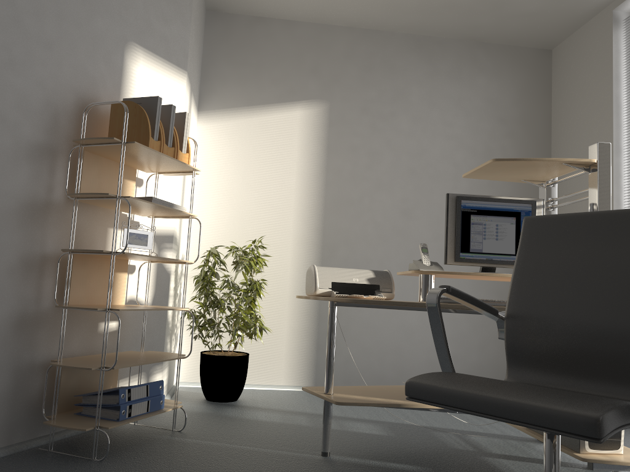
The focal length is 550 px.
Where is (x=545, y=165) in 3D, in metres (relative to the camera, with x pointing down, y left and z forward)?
(-0.36, -1.17, 2.77)

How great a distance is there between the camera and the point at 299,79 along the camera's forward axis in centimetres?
448

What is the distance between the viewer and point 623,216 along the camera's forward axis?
1.62 meters

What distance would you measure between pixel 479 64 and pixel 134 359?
3.71 meters

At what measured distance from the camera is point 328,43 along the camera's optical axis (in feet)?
14.9

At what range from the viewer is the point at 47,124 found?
2.49m

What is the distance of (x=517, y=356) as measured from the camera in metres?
1.72

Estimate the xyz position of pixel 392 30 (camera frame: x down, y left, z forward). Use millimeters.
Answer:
(-1736, -651, 4602)

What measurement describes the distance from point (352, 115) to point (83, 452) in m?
3.16

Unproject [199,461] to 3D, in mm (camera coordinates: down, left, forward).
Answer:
(971, 500, 2351)

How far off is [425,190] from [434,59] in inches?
44.6

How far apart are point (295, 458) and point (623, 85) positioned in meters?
3.46

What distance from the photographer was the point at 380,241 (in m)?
4.43

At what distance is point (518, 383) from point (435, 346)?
0.89 ft

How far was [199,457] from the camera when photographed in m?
2.40

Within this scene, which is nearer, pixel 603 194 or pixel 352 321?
pixel 603 194

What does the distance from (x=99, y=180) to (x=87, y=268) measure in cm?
44

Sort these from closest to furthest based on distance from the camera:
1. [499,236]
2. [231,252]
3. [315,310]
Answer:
1. [499,236]
2. [231,252]
3. [315,310]

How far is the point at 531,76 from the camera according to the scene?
4.74m

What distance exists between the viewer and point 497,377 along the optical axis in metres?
4.44

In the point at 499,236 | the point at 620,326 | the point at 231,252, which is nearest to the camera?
the point at 620,326

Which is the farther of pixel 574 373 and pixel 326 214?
pixel 326 214
